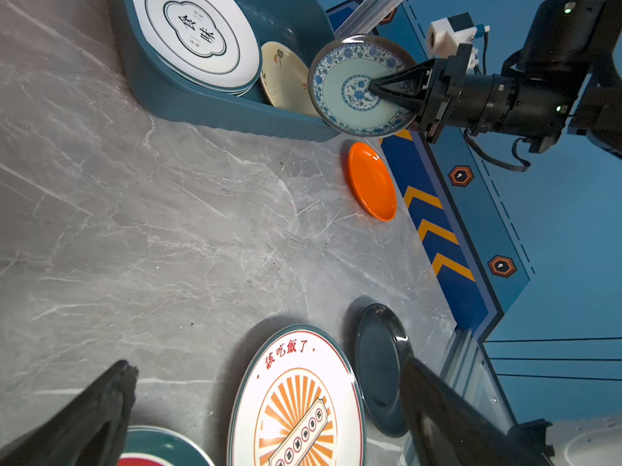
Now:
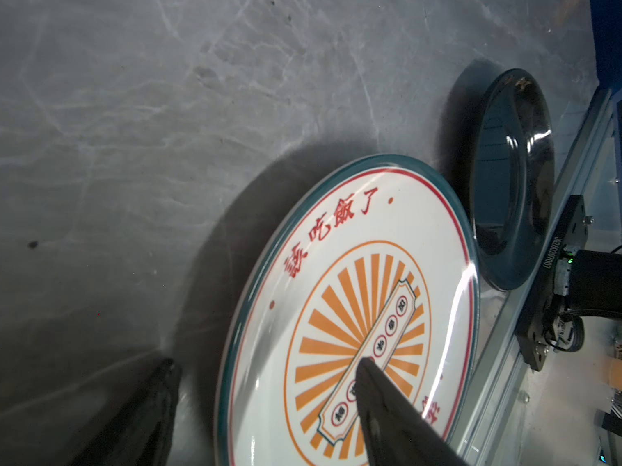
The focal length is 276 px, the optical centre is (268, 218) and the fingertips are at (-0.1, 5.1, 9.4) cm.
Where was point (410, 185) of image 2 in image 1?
[322, 344]
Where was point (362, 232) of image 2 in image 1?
[299, 361]
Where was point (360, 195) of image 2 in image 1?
[299, 341]
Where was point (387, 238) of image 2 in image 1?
[312, 370]
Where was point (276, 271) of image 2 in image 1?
[262, 361]
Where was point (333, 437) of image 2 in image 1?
out of view
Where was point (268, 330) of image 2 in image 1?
[253, 390]
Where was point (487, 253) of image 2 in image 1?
[376, 405]
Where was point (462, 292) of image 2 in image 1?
[355, 421]
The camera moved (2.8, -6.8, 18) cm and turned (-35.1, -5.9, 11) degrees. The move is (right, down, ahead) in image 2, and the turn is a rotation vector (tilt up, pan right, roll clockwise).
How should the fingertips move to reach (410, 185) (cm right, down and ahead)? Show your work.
In image 1: (322, 344)
Lens distortion: small
Without the rotation = (322, 344) rotated by (35.1, 5.9, -11) degrees = (354, 153)
Parallax in x = 354 - 410 = -56 px
Pixels from centre = 354 - 268 = 86 px
Depth = (focal length · move right - pixels from centre · move ahead) / parallax = (276 · 2.8 - 86 · 18) / (-56) = (772.8 - 1548) / (-56) = -775.2 / (-56) = 13.8 cm
Right of the camera = (x - centre x) · depth / focal length = (410 - 268) · 13.8 / 276 = 7.1 cm
Down from the camera = (y - centre y) · depth / focal length = (185 - 218) · 13.8 / 276 = -1.7 cm
Offset = (right, down, depth) - fingertips = (7.1, -1.7, 13.8) - (-0.1, 5.1, 9.4) = (7.2, -6.8, 4.4) cm
If I closed now, would that point be between the fingertips? no
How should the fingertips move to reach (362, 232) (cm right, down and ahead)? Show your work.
In image 1: (299, 361)
Lens distortion: small, but non-square pixels can throw off triangulation
Depth by eye ≈ 13.3 cm
Right of the camera = (x - centre x) · depth / focal length = (362 - 268) · 13.3 / 276 = 4.5 cm
Down from the camera = (y - centre y) · depth / focal length = (232 - 218) · 13.3 / 276 = 0.7 cm
Offset = (right, down, depth) - fingertips = (4.5, 0.7, 13.3) - (-0.1, 5.1, 9.4) = (4.6, -4.4, 3.9) cm
If I closed now, would that point be between the fingertips? no
